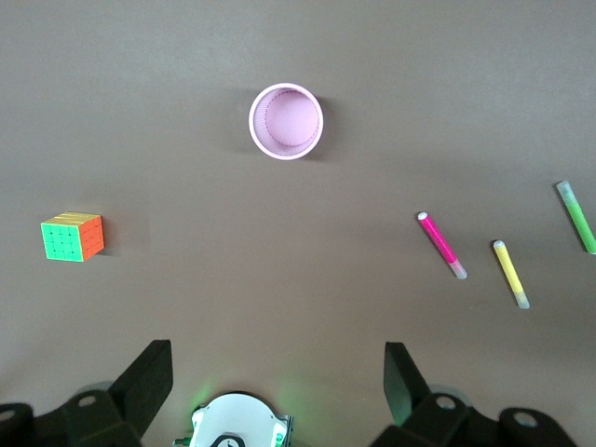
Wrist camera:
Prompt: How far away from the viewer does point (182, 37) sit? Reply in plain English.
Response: Looks like 501 millimeters.

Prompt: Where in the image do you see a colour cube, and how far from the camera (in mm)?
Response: (74, 237), 548 millimeters

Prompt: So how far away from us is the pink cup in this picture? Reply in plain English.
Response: I'd say 525 millimeters.

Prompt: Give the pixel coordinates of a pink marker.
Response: (440, 246)

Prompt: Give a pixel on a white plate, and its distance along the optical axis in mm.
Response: I can't see the white plate here.

